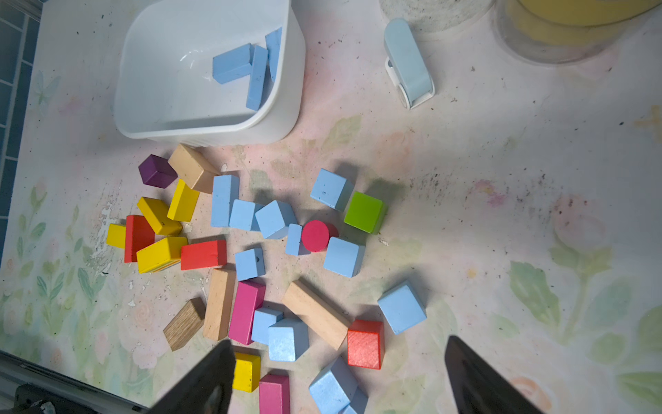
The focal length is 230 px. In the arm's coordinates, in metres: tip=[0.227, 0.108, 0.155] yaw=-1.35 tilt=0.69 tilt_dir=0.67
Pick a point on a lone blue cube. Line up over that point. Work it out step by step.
Lone blue cube: at (402, 307)
Spot straight below the gripper: (380, 296)
Error right in the picture ≈ 0.019 m
Error up in the picture ≈ -0.007 m
Picture right, in the arm's axes = (cos(yaw), sin(yaw)) = (cos(-1.35), sin(-1.35)) = (0.219, -0.976)
Picture up, in the arm's axes = (-sin(yaw), cos(yaw)) = (0.976, 0.219)
Move = error right · picture right + error up · picture up = 0.019 · (0.219, -0.976) + (-0.007) · (0.976, 0.219) = (-0.003, -0.020) m
New position = tip + move = (0.227, 0.108) + (-0.003, -0.020) = (0.224, 0.088) m
Length of the move = √((-0.003)² + (-0.020)²) = 0.02022 m
Lined up before moving (within 0.02 m)? 0.02022 ≥ 0.02, so no
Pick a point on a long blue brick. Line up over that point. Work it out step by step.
Long blue brick: at (225, 200)
Spot straight below the gripper: (380, 296)
Error right in the picture ≈ -0.191 m
Error up in the picture ≈ 0.092 m
Picture right, in the arm's axes = (cos(yaw), sin(yaw)) = (cos(-1.35), sin(-1.35)) = (0.219, -0.976)
Picture up, in the arm's axes = (-sin(yaw), cos(yaw)) = (0.976, 0.219)
Move = error right · picture right + error up · picture up = -0.191 · (0.219, -0.976) + 0.092 · (0.976, 0.219) = (0.048, 0.207) m
New position = tip + move = (0.227, 0.108) + (0.048, 0.207) = (0.275, 0.315) m
Length of the move = √(0.048² + 0.207²) = 0.212 m
Lined up before moving (within 0.02 m)? 0.212 ≥ 0.02, so no
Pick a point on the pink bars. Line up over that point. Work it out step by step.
Pink bars: at (245, 311)
Spot straight below the gripper: (380, 296)
Error right in the picture ≈ -0.154 m
Error up in the picture ≈ -0.029 m
Picture right, in the arm's axes = (cos(yaw), sin(yaw)) = (cos(-1.35), sin(-1.35)) = (0.219, -0.976)
Picture up, in the arm's axes = (-sin(yaw), cos(yaw)) = (0.976, 0.219)
Move = error right · picture right + error up · picture up = -0.154 · (0.219, -0.976) + (-0.029) · (0.976, 0.219) = (-0.062, 0.144) m
New position = tip + move = (0.227, 0.108) + (-0.062, 0.144) = (0.165, 0.252) m
Length of the move = √((-0.062)² + 0.144²) = 0.157 m
Lined up before moving (within 0.02 m)? 0.157 ≥ 0.02, so no
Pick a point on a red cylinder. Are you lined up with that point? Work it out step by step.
Red cylinder: at (317, 235)
Spot straight below the gripper: (380, 296)
Error right in the picture ≈ -0.059 m
Error up in the picture ≈ 0.050 m
Picture right, in the arm's axes = (cos(yaw), sin(yaw)) = (cos(-1.35), sin(-1.35)) = (0.219, -0.976)
Picture up, in the arm's axes = (-sin(yaw), cos(yaw)) = (0.976, 0.219)
Move = error right · picture right + error up · picture up = -0.059 · (0.219, -0.976) + 0.050 · (0.976, 0.219) = (0.036, 0.069) m
New position = tip + move = (0.227, 0.108) + (0.036, 0.069) = (0.263, 0.177) m
Length of the move = √(0.036² + 0.069²) = 0.078 m
Lined up (within 0.02 m)? 0.078 ≥ 0.02, so no
